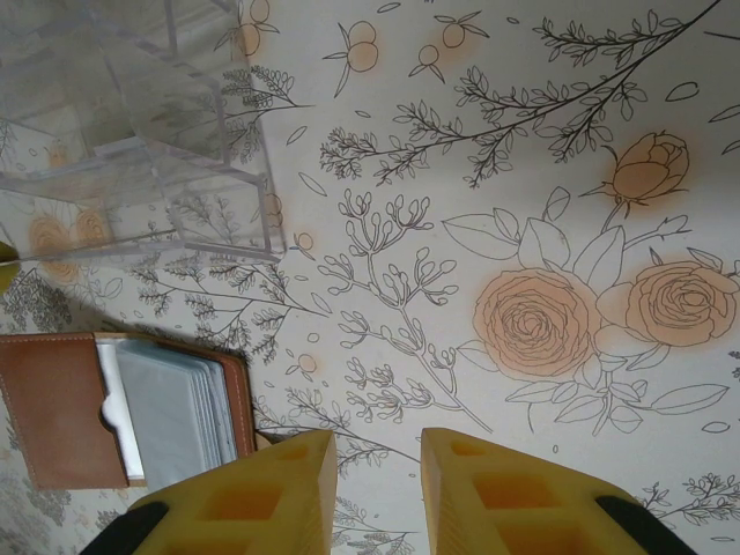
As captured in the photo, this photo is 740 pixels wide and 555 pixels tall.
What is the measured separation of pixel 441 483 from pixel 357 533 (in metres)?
0.174

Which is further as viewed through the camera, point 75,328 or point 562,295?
point 75,328

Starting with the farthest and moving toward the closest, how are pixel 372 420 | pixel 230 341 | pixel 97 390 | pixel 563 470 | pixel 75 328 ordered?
pixel 75 328, pixel 97 390, pixel 230 341, pixel 372 420, pixel 563 470

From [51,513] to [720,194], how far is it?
0.495 meters

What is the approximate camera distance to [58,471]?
10.70 inches

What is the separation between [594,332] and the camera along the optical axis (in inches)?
5.54

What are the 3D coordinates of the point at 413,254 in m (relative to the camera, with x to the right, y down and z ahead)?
(0.014, -0.008, 0.160)

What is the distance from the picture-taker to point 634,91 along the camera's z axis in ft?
0.387

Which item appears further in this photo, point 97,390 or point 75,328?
point 75,328

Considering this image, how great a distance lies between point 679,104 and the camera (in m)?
0.115

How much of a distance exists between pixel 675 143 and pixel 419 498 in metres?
0.162

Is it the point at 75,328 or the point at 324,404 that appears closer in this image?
the point at 324,404

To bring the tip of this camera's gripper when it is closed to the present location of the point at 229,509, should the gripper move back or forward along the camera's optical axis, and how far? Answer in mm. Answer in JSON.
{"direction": "back", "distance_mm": 23}

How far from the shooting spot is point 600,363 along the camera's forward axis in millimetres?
143

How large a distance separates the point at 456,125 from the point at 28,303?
29.6 cm

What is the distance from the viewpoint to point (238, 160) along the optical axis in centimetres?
18.0

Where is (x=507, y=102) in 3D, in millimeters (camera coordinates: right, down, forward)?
(39, -51, 132)

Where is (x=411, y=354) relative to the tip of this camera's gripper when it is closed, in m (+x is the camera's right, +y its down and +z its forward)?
(0.013, -0.006, 0.080)

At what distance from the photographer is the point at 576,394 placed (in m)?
0.149

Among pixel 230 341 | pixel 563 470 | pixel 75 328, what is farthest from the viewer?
pixel 75 328

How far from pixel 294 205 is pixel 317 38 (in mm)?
59

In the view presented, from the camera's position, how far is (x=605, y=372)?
5.62 inches

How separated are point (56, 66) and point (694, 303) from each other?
27.6 cm

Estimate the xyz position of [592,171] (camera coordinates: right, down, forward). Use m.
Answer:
(0.062, -0.030, 0.128)

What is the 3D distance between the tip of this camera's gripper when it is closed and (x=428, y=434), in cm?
1.3

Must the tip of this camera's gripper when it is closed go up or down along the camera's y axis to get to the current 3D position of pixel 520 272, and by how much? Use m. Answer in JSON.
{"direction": "up", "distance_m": 0.037}

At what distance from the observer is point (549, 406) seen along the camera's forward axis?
0.507ft
